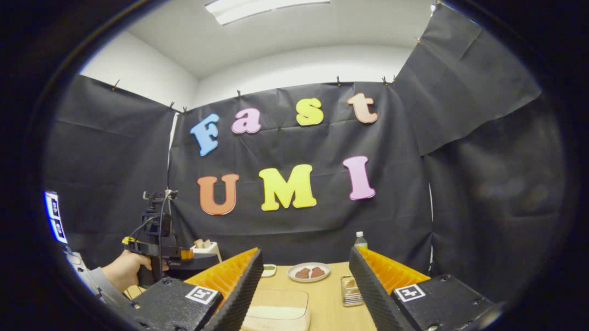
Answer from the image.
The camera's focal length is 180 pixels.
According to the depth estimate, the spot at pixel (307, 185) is 1078mm from the camera.
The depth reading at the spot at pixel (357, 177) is 1016mm.
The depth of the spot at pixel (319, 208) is 1022mm.
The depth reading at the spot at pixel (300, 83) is 1340mm.
